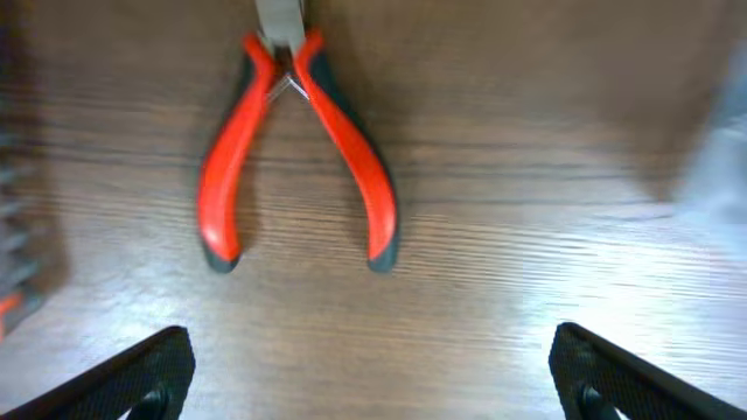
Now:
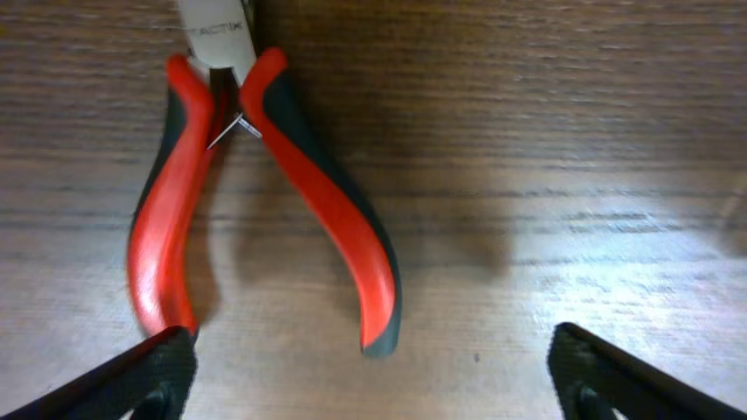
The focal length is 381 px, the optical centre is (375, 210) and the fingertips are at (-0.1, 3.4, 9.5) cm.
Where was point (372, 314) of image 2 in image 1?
[378, 236]
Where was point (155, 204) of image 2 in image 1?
[221, 146]
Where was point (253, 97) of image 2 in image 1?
[303, 66]
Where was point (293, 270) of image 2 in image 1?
[320, 203]
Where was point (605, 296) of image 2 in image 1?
[558, 233]
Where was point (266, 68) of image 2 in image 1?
[313, 45]
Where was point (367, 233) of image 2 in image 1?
[379, 173]
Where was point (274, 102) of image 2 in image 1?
[318, 70]
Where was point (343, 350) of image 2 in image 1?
[354, 274]
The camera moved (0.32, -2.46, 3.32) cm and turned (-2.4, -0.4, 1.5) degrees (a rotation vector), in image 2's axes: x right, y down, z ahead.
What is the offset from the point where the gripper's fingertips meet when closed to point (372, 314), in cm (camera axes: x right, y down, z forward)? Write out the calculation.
Match in image 1: (378, 236)
Lens distortion: small
Corrected for the turn = (378, 236) rotated by (2.4, 0.4, -1.5) degrees = (381, 220)
Shift in y = 220 - 314 = -94 px
Pixels from centre = 220 - 210 = 10 px
Depth = (focal length × move down - pixels from centre × move ahead) / shift = (381 × (-2.46) - 10 × 3.32) / (-94) = (-937.26 - 33.2) / (-94) = -970.46 / (-94) = 10.3 cm
Right of the camera = (x - centre x) × depth / focal length = (372 - 375) × 10.3 / 381 = -0.1 cm
Down from the camera = (y - centre y) × depth / focal length = (314 - 210) × 10.3 / 381 = 2.8 cm
From the fingertips = (right, down, depth) - fingertips = (-0.1, 2.8, 10.3) - (-0.1, 3.4, 9.5) = (0.0, -0.6, 0.8) cm
Between the fingers? maybe
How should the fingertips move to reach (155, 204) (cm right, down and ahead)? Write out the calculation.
Match in image 1: (221, 146)
Lens distortion: small
Corrected for the turn = (221, 146) rotated by (2.4, 0.4, -1.5) degrees = (221, 134)
Shift in y = 134 - 204 = -70 px
Pixels from centre = 134 - 210 = -76 px
Depth = (focal length × move down - pixels from centre × move ahead) / shift = (381 × (-2.46) - (-76) × 3.32) / (-70) = (-937.26 - (-252.32)) / (-70) = -684.94 / (-70) = 9.8 cm
Right of the camera = (x - centre x) × depth / focal length = (155 - 375) × 9.8 / 381 = -5.7 cm
Down from the camera = (y - centre y) × depth / focal length = (204 - 210) × 9.8 / 381 = -0.2 cm
From the fingertips = (right, down, depth) - fingertips = (-5.7, -0.2, 9.8) - (-0.1, 3.4, 9.5) = (-5.6, -3.6, 0.3) cm
Between the fingers? no
